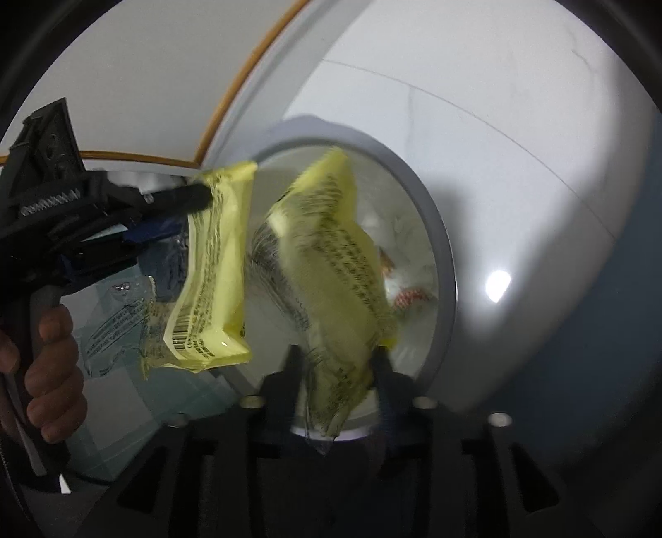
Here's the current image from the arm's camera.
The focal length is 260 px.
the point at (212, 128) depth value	0.301 metres
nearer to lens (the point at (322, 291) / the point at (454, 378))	the point at (322, 291)
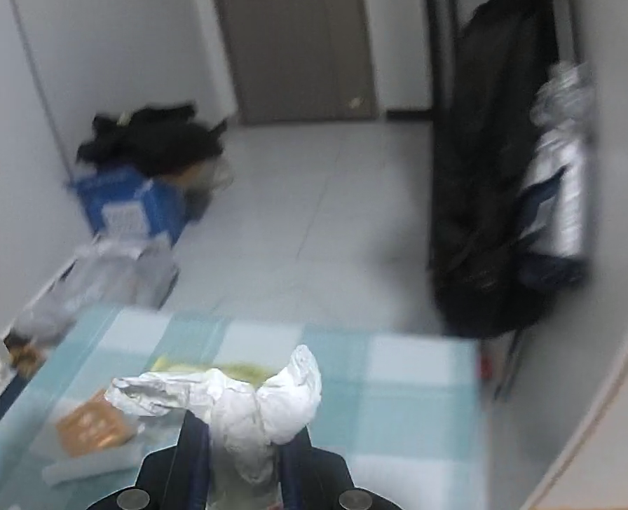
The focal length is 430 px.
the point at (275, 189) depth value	1.715 metres
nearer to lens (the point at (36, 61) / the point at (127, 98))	the point at (36, 61)
